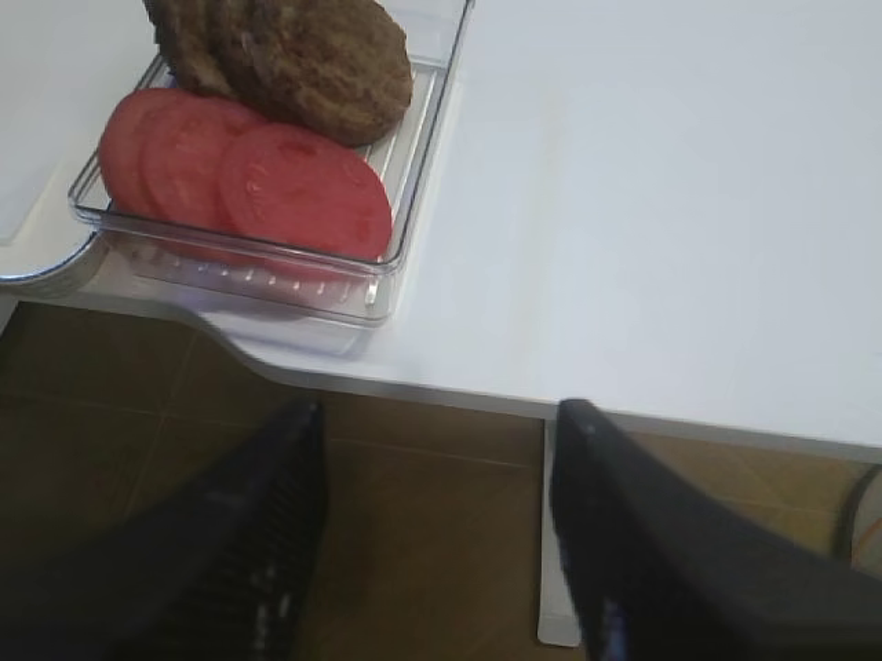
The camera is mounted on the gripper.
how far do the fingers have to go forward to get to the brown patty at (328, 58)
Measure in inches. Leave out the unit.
9.7
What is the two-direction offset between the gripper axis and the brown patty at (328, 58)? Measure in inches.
2.1 left, 2.4 up
